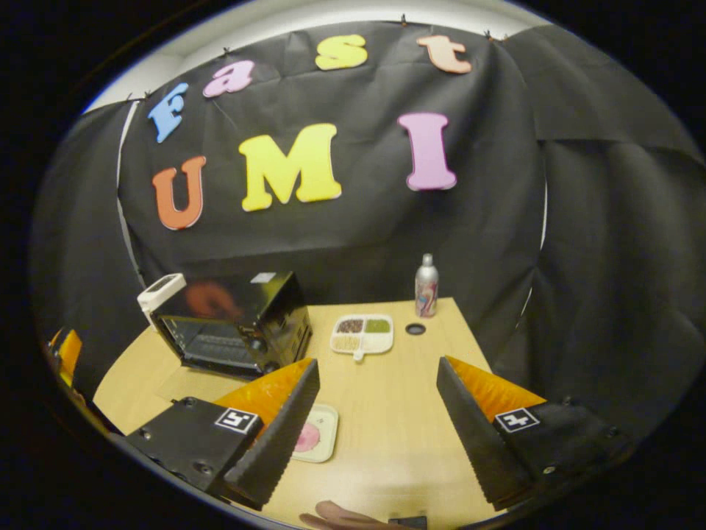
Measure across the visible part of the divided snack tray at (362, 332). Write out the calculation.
Physical size: about 16.8 cm
Edges: (331, 337), (393, 337)
Size in the image = 393 - 331 = 62 px
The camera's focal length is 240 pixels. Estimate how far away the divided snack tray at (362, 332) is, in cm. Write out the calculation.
Distance = focal length * physical size / size in the image = 240 * 16.8 / 62 = 65.0 cm
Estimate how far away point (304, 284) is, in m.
0.795
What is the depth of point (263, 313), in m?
0.407
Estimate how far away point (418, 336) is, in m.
0.615
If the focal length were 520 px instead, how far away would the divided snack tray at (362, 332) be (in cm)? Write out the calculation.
Distance = focal length * physical size / size in the image = 520 * 16.8 / 62 = 140.9 cm
